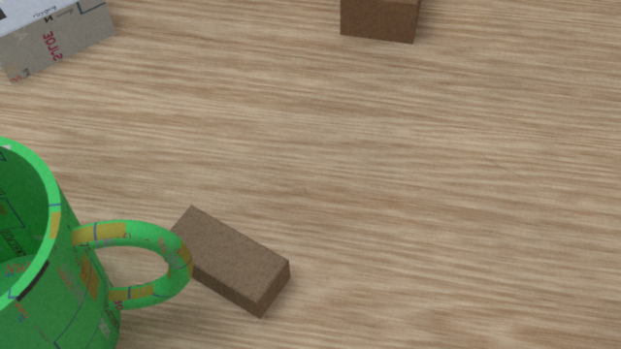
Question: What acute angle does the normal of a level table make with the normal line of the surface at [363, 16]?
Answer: 90°.

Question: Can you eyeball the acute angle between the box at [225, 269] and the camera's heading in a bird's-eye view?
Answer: 55°.

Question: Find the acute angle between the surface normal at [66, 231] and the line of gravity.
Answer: 90°.

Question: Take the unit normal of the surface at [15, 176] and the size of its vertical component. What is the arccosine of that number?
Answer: 90°.

